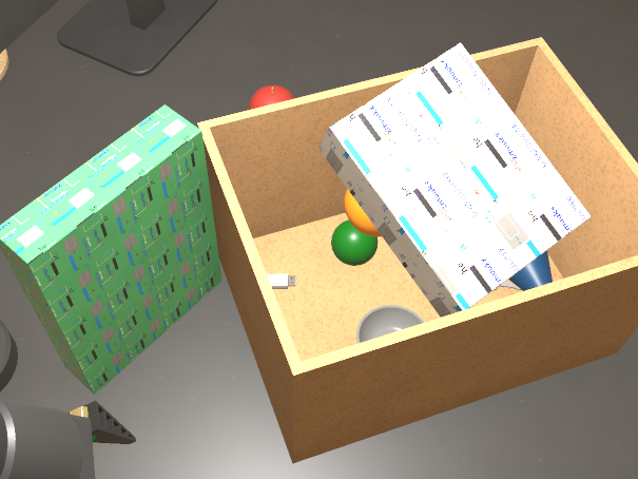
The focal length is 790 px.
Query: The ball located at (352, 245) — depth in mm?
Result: 936
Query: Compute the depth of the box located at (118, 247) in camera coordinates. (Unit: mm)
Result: 744
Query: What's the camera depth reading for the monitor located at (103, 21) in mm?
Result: 1209
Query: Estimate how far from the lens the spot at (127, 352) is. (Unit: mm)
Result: 876
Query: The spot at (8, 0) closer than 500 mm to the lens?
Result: no
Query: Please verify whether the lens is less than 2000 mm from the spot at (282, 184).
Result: yes
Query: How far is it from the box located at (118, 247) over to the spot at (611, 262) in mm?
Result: 524
